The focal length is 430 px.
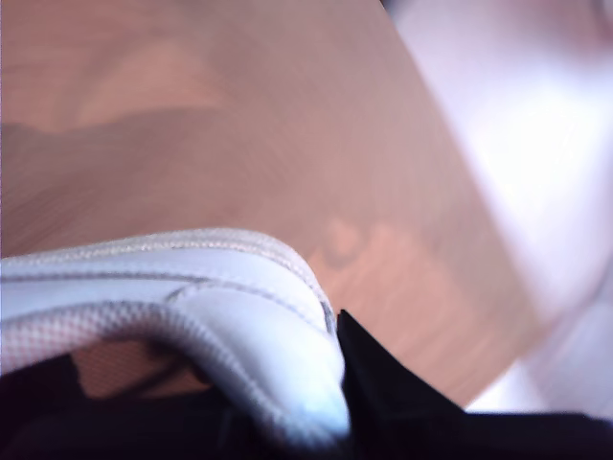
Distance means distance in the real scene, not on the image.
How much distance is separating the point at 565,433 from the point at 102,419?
5.8cm

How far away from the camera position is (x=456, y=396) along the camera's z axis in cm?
25.9

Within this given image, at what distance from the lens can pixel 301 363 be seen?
8.2 cm

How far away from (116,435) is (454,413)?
44 mm

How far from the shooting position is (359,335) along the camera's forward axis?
0.364ft

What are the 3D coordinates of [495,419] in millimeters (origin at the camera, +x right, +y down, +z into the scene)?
(24, 24, 57)

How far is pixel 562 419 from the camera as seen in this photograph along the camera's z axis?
0.06m

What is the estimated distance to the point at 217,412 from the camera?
0.192ft

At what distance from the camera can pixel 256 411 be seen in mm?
75

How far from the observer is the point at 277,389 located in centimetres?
7.7

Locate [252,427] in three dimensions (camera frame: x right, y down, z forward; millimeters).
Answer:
(-10, 32, 72)

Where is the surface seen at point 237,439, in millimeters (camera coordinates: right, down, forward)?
(-11, 30, 63)

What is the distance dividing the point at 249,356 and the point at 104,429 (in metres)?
0.03

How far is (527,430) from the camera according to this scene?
0.05 metres

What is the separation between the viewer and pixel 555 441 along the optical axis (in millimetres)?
53
